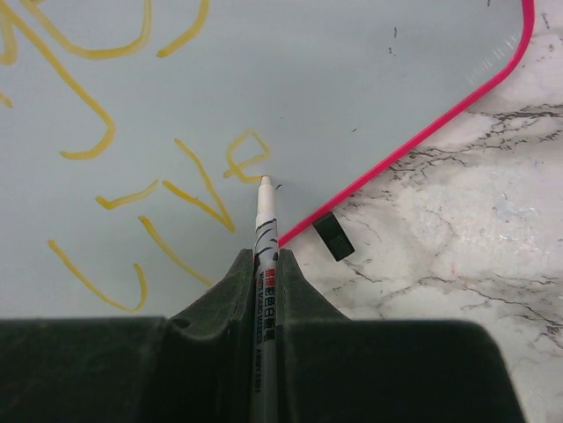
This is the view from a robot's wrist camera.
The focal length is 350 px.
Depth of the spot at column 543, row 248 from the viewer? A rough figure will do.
8 in.

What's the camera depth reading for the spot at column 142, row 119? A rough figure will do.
6 in.

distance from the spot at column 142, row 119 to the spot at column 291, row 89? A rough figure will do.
3 in.

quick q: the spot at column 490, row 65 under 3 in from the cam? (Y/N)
N.

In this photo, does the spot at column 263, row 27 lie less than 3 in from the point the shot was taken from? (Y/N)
N.

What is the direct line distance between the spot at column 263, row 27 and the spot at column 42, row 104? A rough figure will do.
4 in.

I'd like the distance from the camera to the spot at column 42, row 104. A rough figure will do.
5 in.

